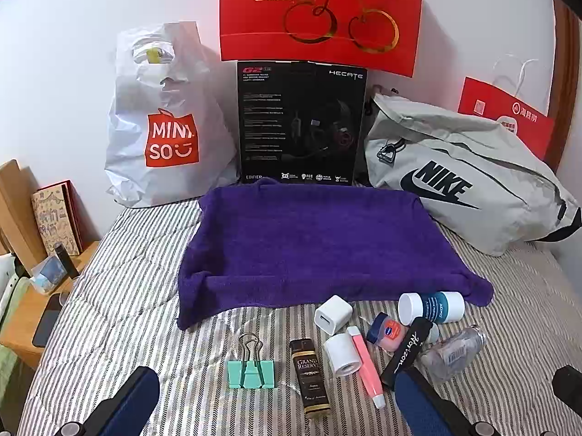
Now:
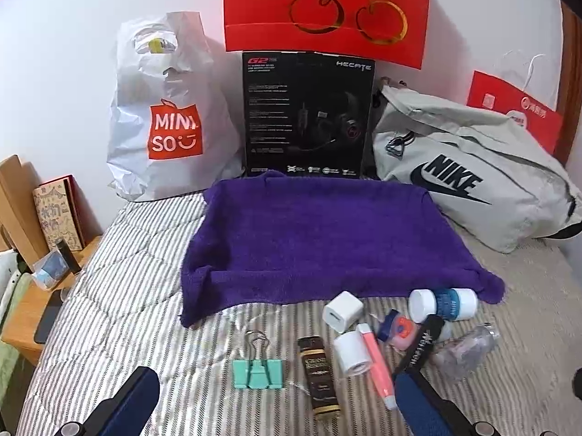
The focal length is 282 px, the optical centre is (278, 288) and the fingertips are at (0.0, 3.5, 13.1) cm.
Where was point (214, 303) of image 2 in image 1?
[210, 307]
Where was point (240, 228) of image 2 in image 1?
[235, 234]
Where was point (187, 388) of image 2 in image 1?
[183, 388]
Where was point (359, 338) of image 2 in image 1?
[349, 340]
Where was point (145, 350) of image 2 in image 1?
[143, 352]
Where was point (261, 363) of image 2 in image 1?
[254, 364]
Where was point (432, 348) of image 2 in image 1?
[420, 350]
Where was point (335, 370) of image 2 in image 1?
[325, 370]
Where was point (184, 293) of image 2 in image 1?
[181, 297]
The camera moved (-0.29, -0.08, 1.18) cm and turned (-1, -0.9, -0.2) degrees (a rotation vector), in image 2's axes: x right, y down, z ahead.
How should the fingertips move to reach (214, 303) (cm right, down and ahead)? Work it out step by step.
Same point in image 1: (210, 307)
Lens distortion: small
With the camera's turn undone = (210, 307) rotated by (1, 0.9, 0.2) degrees = (215, 302)
Disparity in x = 215 - 214 = 1 px, too small to triangulate
Estimated depth: about 28.2 cm
Right of the camera = (x - centre x) * depth / focal length = (214 - 278) * 28.2 / 282 = -6.4 cm
Down from the camera = (y - centre y) * depth / focal length = (303 - 288) * 28.2 / 282 = 1.5 cm
Offset = (right, down, depth) - fingertips = (-6.4, 1.5, 28.2) - (0.0, 3.5, 13.1) = (-6.4, -2.0, 15.1) cm
Would closing now pinch that exact spot? no
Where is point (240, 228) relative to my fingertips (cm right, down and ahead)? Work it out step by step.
Same point in image 1: (235, 234)
Lens distortion: small
With the camera's turn undone = (235, 234) rotated by (1, 0.9, 0.2) degrees = (240, 229)
Disparity in y = 229 - 228 = 1 px, too small to triangulate
Estimated depth: about 36.9 cm
Right of the camera: about -5.1 cm
Down from the camera: about -8.1 cm
Offset = (right, down, depth) - fingertips = (-5.1, -8.1, 36.9) - (0.0, 3.5, 13.1) = (-5.1, -11.6, 23.8) cm
Would closing now pinch that exact spot? no
